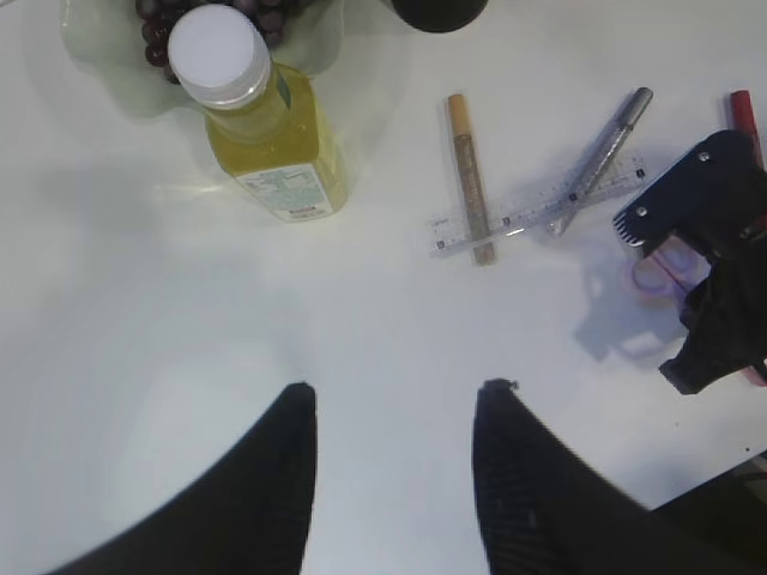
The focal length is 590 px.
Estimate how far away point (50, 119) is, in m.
0.468
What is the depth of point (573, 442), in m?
0.409
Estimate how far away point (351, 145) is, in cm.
44.9
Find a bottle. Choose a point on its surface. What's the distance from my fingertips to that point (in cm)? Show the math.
Where the fingertips would meet: at (395, 423), depth ≈ 12.0 cm
Bottle: at (270, 138), depth ≈ 30.0 cm
Ahead = object depth − fingertip depth = 30.0 − 12.0 = 18.0 cm
Right of the fingertips ≈ -6.0 cm
Down from the fingertips ≈ -9.8 cm
Straight-line distance = √(ahead² + right² + down²) = √(18.0² + (-6.0)² + (-9.8)²) = 21.4 cm
